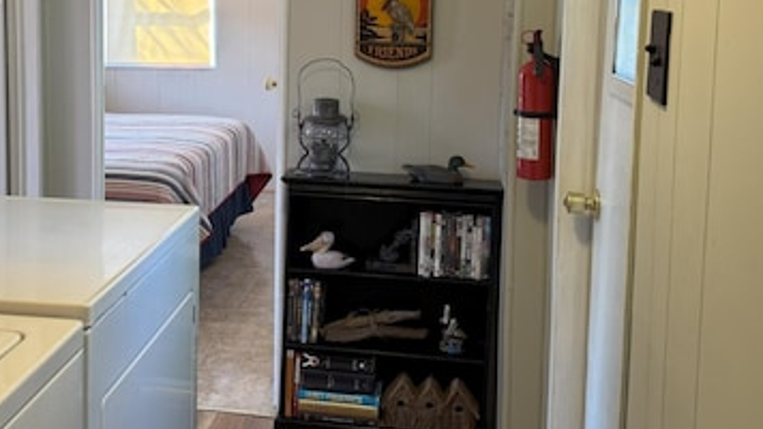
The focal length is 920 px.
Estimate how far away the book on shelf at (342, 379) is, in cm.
294.9
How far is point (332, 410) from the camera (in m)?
2.936
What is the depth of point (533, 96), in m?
2.344
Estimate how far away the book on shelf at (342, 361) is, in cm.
295.9
